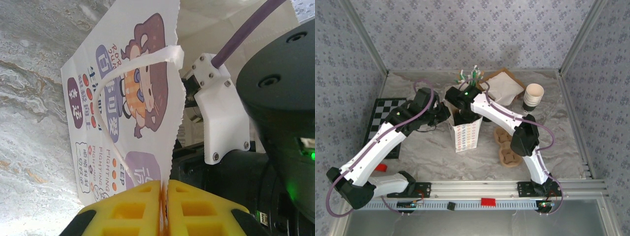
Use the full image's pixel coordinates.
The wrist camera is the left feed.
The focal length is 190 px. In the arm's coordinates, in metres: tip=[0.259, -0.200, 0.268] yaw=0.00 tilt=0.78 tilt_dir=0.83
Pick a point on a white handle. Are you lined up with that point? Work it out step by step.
White handle: pixel (147, 56)
Spot straight below the gripper: (78, 155)
Error right in the image: about -0.006 m (measured in the arm's xy plane; from this camera angle, the point appears right of the landing spot)
Error up in the image: about 0.068 m
Image right, in the arm's axes = (cos(yaw), sin(yaw)) = (cos(0.00), sin(0.00)) = (1.000, 0.000)
Image up, in the arm's axes = (-sin(yaw), cos(yaw)) = (0.000, 1.000)
Move = error right * image right + error up * image up = -0.006 * (1.000, 0.000) + 0.068 * (0.000, 1.000) = (-0.006, 0.068) m
Target = tip + move = (0.259, -0.200) + (-0.006, 0.068) = (0.253, -0.132) m
Distance to move = sqrt((-0.006)^2 + 0.068^2) = 0.068 m
Lined up (within 0.02 m)? 0.068 >= 0.02, so no
